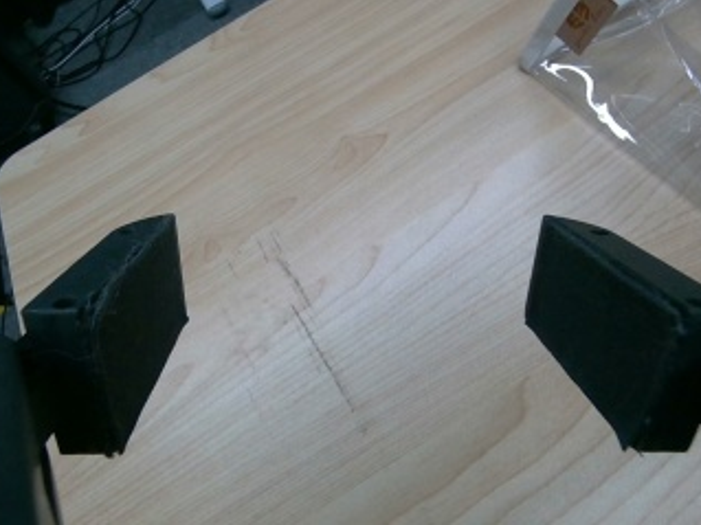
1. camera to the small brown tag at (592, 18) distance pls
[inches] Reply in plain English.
Along the camera's viewing axis, the small brown tag at (592, 18) is 9.5 in out.
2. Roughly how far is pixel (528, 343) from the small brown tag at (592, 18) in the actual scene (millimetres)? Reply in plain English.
A straight line from pixel (528, 343) to the small brown tag at (592, 18) would be 165 mm long.
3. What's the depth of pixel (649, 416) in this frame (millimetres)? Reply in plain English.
The estimated depth of pixel (649, 416) from the camera is 75 mm.
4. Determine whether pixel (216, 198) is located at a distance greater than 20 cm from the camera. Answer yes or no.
Yes.
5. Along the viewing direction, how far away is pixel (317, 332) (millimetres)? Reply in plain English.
The z-distance from the camera to pixel (317, 332) is 244 mm.
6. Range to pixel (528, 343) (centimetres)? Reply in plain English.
The distance from the camera to pixel (528, 343) is 21.9 cm.
